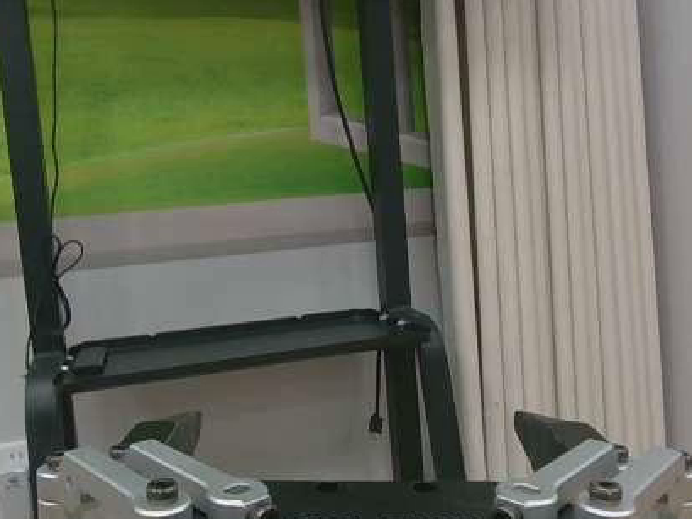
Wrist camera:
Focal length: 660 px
Question: Judging by depth only, is the black TV stand @ (215, 344) nearer to the viewer than point (549, 286)? Return JSON.
Answer: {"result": true}

Question: Where along the depth axis is point (12, 315), counting from the camera, in cm? Return JSON.
Answer: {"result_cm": 100}

Question: Estimate the camera's range to point (445, 185). Answer in cm. Return JSON.
Answer: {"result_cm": 107}

